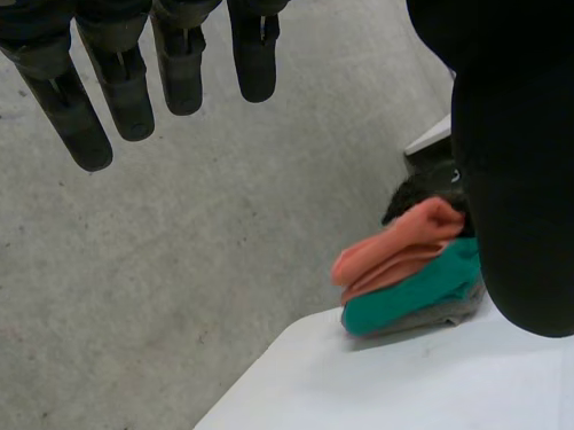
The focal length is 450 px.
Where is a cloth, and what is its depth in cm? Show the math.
Position in the image: (386, 258)
Endpoints: (343, 285), (458, 212)
Size in the image = √((458 - 343)² + (285 - 212)²) = 136 px
Real size ≈ 19.1 cm
Depth = focal length · real size / size in the image = 450 · 19.1 / 136 = 63.2 cm
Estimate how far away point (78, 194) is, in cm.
71.3
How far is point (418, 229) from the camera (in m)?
0.556
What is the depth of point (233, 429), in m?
0.659
